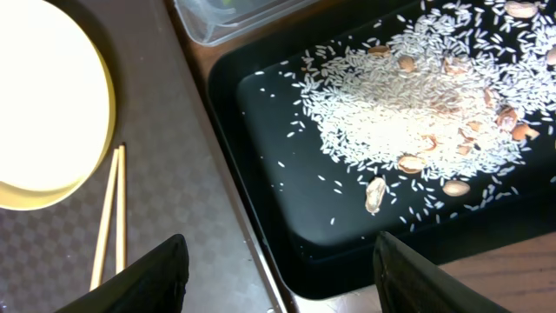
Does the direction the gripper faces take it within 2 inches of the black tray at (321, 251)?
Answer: no
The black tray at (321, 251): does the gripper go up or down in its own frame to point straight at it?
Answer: down
